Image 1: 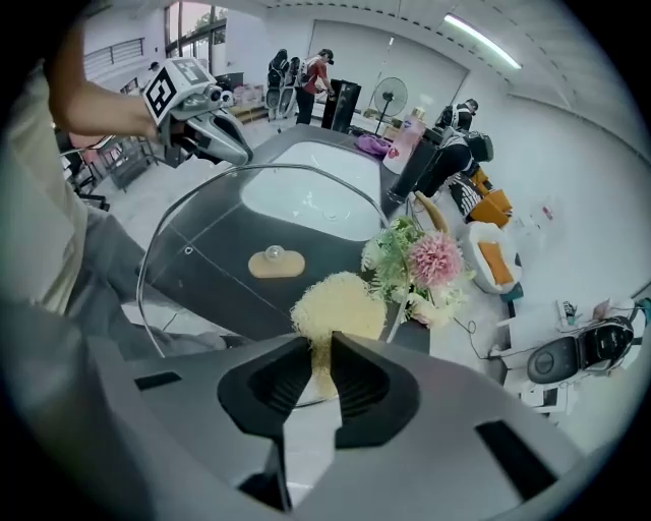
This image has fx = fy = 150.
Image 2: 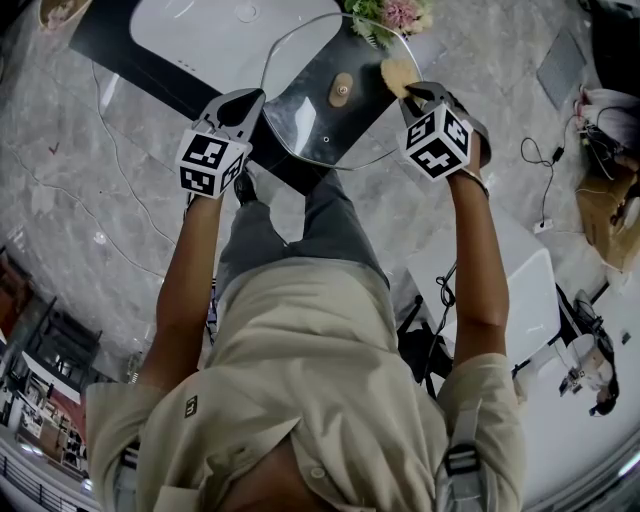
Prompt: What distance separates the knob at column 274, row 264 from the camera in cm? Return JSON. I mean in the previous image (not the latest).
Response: {"value_cm": 20.1}

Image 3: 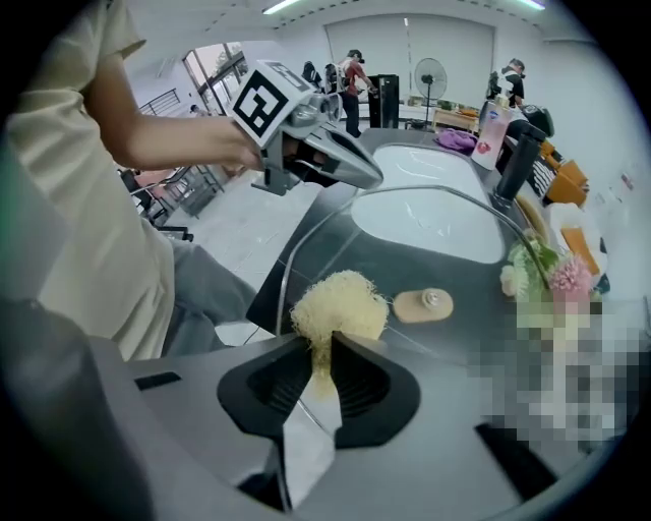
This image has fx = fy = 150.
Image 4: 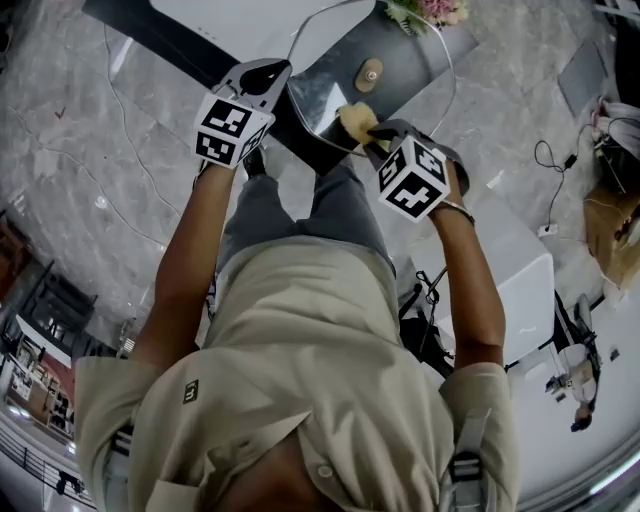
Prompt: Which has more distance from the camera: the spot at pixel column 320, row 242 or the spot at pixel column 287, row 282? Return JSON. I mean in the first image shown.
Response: {"value": "spot at pixel column 320, row 242"}

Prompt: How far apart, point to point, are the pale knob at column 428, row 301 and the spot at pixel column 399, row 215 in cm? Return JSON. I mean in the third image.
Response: {"value_cm": 16.5}

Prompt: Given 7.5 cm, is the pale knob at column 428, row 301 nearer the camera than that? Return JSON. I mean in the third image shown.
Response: {"value": false}

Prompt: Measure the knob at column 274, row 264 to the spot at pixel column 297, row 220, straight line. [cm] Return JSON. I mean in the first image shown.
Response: {"value_cm": 9.4}

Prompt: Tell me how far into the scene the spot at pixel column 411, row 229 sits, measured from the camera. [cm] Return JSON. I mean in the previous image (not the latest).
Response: {"value_cm": 23.2}

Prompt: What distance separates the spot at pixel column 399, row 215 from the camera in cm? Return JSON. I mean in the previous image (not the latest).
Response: {"value_cm": 25.5}

